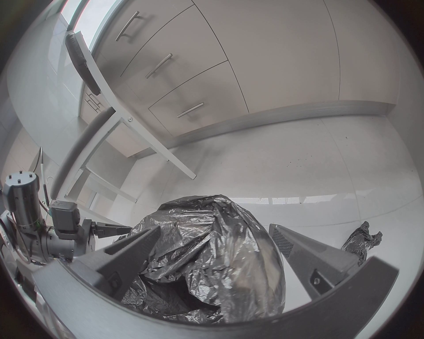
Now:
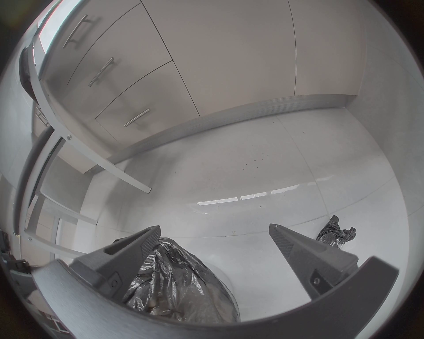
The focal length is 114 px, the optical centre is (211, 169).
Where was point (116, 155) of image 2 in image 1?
[164, 143]
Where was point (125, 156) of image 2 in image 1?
[172, 144]
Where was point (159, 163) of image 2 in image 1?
[205, 154]
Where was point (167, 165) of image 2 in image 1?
[212, 156]
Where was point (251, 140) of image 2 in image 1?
[296, 140]
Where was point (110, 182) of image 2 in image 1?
[155, 167]
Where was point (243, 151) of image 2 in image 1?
[288, 150]
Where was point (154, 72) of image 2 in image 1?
[210, 70]
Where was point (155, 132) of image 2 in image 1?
[205, 125]
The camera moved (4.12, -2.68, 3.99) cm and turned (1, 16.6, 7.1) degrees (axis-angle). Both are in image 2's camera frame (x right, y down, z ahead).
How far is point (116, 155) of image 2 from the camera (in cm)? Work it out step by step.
In image 1: (164, 143)
Lens distortion: too large to triangulate
Depth ≈ 66.0 cm
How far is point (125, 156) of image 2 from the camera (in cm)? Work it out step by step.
In image 1: (172, 144)
Lens distortion: too large to triangulate
Depth ≈ 67.2 cm
